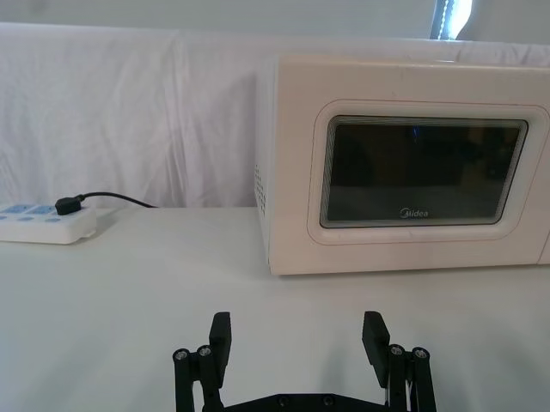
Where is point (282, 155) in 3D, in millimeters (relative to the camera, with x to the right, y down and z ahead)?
(4, -50, 338)

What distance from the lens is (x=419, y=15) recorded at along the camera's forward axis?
0.829 meters

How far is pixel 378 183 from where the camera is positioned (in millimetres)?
371

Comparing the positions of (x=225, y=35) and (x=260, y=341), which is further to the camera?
(x=225, y=35)

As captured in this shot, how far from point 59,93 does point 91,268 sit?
35.6 cm

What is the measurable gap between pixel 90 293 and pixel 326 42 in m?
0.540

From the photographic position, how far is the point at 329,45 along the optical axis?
0.604 metres

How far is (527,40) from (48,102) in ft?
3.521

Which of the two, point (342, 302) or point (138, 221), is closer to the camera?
point (342, 302)

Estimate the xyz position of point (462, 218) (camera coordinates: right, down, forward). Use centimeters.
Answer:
(22.2, 1.5, 40.6)

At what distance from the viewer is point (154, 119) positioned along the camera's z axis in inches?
24.48

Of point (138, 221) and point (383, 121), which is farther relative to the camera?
point (138, 221)

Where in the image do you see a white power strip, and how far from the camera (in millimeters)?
[43, 221], 469 millimeters

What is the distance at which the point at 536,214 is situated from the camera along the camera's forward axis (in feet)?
1.342

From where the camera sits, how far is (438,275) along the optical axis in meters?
0.426

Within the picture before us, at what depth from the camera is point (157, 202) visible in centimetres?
67.7

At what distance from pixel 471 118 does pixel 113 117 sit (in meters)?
0.567

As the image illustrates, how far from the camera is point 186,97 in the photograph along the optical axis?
614 millimetres
